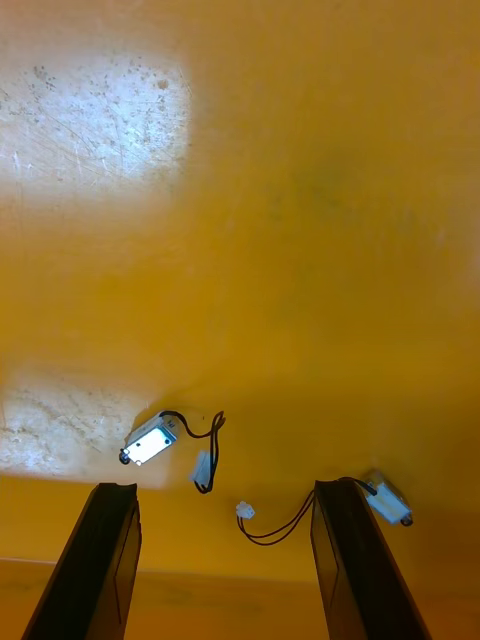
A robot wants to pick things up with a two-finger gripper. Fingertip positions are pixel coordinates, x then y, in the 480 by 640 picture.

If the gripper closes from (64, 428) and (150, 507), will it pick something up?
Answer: No

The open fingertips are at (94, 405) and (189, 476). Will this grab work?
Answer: Yes

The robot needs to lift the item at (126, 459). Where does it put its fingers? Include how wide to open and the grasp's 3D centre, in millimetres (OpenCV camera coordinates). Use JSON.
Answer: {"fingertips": [[124, 406], [178, 460]], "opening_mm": 34, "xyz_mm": [-33, 52, 163]}

